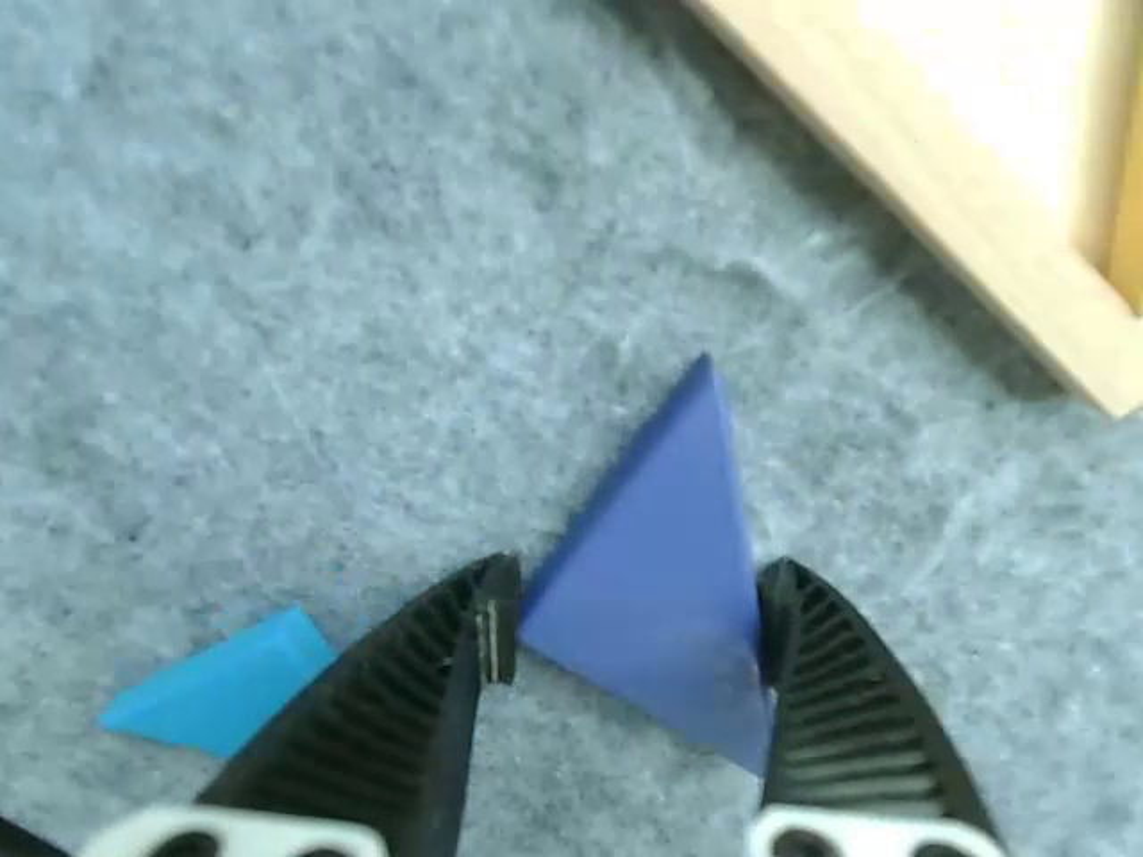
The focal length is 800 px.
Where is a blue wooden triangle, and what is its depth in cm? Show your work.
Position in the image: (208, 700)
Edges: (153, 738), (321, 637)
Size in pixels = √((321 − 153)² + (738 − 637)²) = 196 px
Actual size ≈ 2.9 cm
Distance = focal length × actual size ÷ size in pixels = 800 × 2.9 ÷ 196 = 11.8 cm
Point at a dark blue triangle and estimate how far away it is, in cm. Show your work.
Position in the image: (640, 602)
Edges: (531, 586), (751, 563)
Size in pixels = √((751 − 531)² + (586 − 563)²) = 221 px
Actual size ≈ 3.0 cm
Distance = focal length × actual size ÷ size in pixels = 800 × 3.0 ÷ 221 = 10.9 cm
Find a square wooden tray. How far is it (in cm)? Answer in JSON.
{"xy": [983, 111], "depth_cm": 8.8}
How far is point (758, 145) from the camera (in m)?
0.09
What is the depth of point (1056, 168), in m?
0.09
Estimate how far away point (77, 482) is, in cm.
11.0
